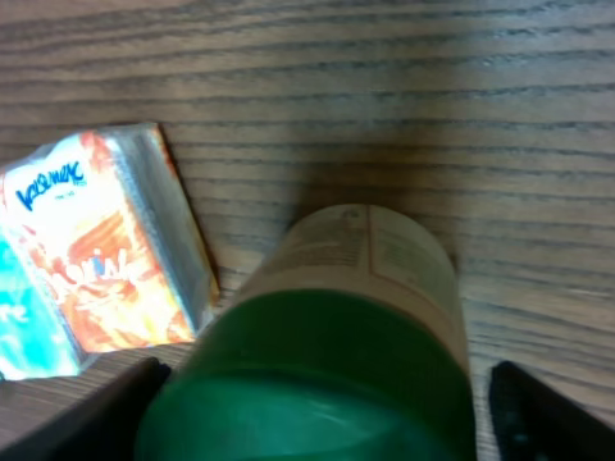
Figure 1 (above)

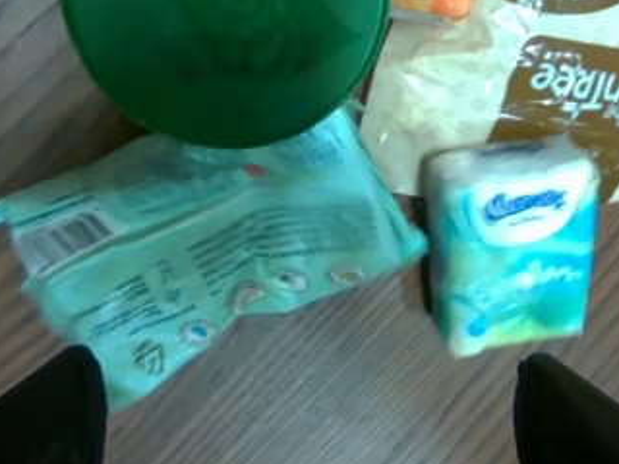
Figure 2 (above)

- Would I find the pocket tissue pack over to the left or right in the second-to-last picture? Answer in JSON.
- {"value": "left"}
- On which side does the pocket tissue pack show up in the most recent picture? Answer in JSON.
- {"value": "right"}
